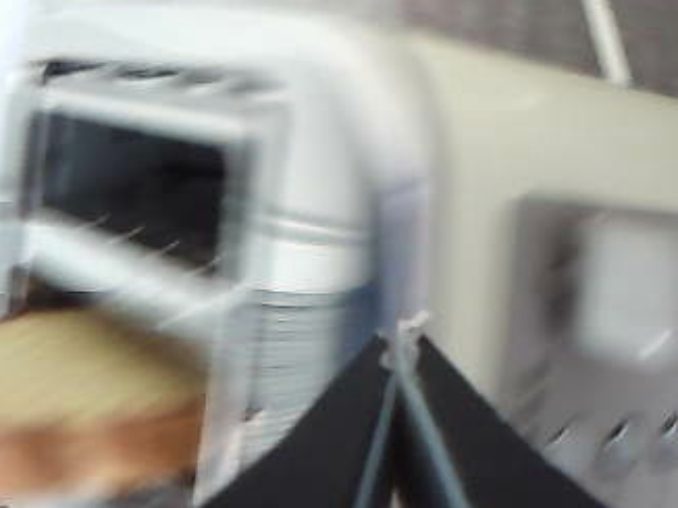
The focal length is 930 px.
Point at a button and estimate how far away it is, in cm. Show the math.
Pixel: (624, 448)
Edges: (602, 476), (643, 421)
Size in the image = sqrt((643 - 602)^2 + (476 - 421)^2) = 69 px
Actual size: about 1.7 cm
Depth = focal length * actual size / size in the image = 930 * 1.7 / 69 = 22.9 cm
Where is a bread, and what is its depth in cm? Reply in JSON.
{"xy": [69, 400], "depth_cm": 23.2}
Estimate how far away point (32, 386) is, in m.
0.241
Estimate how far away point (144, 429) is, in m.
0.227
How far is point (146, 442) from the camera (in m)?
0.228
